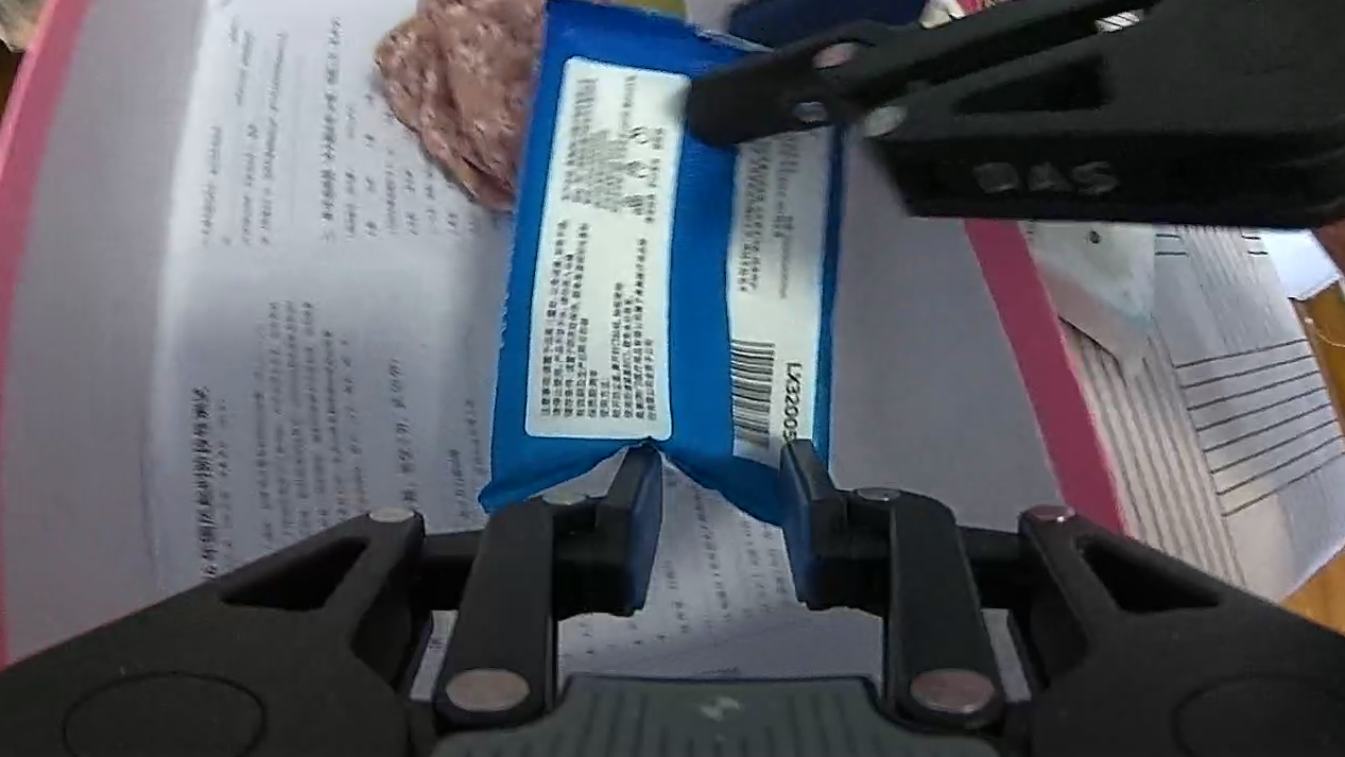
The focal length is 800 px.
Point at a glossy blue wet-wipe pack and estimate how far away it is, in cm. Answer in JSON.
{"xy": [671, 267], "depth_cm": 16.6}
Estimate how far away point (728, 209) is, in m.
0.174
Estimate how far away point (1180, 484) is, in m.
0.281
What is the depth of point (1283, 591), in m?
0.272
